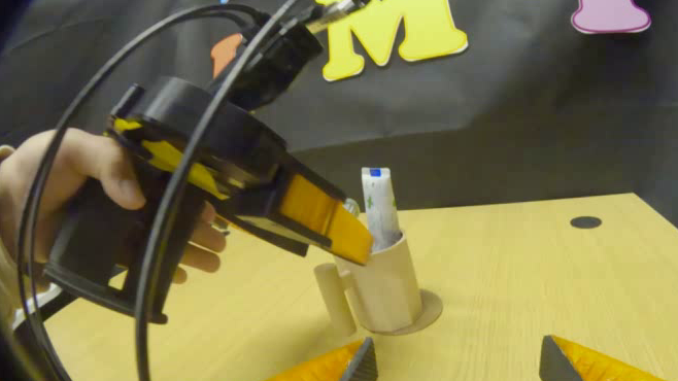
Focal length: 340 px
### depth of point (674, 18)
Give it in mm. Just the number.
275

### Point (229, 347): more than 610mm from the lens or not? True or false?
False.

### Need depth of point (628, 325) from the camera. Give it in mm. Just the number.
187

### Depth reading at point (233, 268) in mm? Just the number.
616

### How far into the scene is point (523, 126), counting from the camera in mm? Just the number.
535

